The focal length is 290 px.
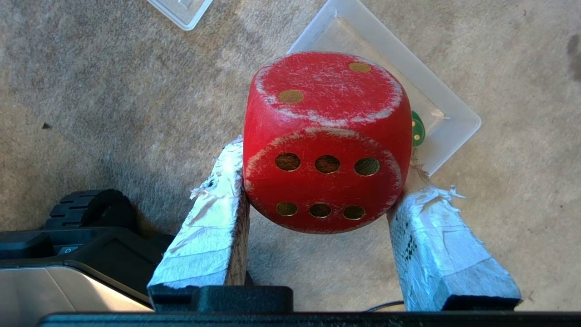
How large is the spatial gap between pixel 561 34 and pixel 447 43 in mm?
171

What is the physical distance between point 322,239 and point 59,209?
402mm

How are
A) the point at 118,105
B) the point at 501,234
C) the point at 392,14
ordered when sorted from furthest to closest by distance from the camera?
the point at 501,234, the point at 118,105, the point at 392,14

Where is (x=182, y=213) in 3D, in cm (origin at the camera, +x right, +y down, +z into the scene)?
(-19.2, 8.7, 51.7)

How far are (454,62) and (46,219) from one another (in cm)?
74.1

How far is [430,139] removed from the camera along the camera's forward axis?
463 millimetres

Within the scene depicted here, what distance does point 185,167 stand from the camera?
1.630 ft

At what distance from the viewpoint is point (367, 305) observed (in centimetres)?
56.9

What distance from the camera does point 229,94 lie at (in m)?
0.464

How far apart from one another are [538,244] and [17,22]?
943mm

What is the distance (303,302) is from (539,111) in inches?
20.63

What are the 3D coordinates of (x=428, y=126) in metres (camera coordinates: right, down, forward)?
(0.218, -0.061, 0.472)

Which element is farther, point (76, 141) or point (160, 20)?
point (76, 141)

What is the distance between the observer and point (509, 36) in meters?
0.437

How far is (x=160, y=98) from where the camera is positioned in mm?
468

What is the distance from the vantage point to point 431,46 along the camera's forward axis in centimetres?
44.0

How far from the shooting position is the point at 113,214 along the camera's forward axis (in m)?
0.462

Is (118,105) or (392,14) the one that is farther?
(118,105)

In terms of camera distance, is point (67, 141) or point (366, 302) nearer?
point (67, 141)

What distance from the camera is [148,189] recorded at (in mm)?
509

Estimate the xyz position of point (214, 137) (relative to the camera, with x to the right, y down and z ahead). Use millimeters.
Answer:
(-127, -43, 483)

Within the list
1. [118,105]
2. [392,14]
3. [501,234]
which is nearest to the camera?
[392,14]

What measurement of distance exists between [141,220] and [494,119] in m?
0.620
